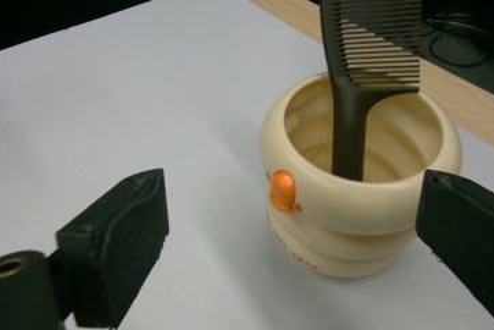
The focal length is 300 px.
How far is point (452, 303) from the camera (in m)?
0.186
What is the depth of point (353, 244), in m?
0.153
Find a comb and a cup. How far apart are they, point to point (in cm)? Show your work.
Comb: pixel (371, 28), depth ≈ 15.9 cm
Cup: pixel (340, 220), depth ≈ 13.5 cm
Difference in the image plane ≈ 10.1 cm
Depth difference = 15.9 - 13.5 = 2.4 cm
Distance = √(difference in the image plane² + depth difference²) = √(10.1² + 2.4²) = 10.4 cm
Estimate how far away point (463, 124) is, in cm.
30.8
